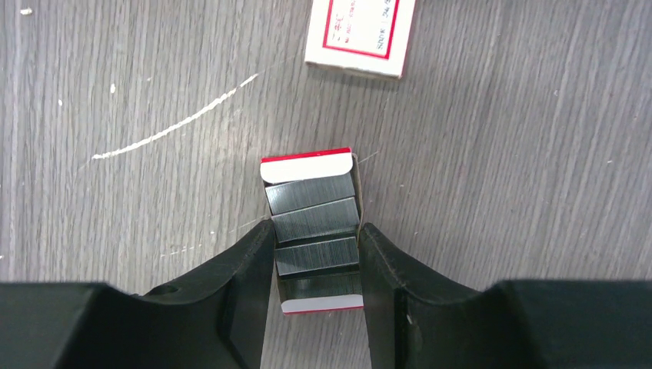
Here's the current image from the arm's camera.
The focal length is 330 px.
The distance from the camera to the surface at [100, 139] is 0.143 metres.
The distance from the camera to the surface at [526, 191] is 0.154 metres.
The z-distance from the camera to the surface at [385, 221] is 0.154 metres.
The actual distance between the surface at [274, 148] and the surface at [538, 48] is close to 0.123 metres.
